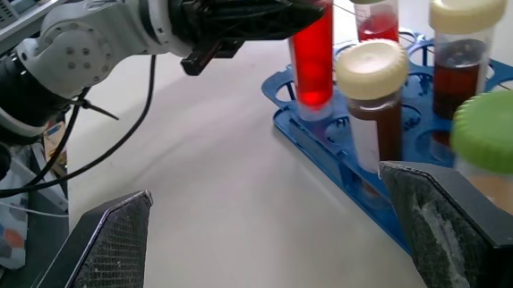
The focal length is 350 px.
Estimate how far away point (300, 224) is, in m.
0.261
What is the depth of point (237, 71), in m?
0.423
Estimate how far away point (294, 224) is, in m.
0.263
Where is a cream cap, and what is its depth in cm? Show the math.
Pixel: (371, 70)
Opposite edges: (336, 69), (407, 69)
Apparent size = 407 - 336 = 71 px
Physical size ≈ 3.3 cm
Distance = focal length * physical size / apparent size = 350 * 3.3 / 71 = 16.3 cm
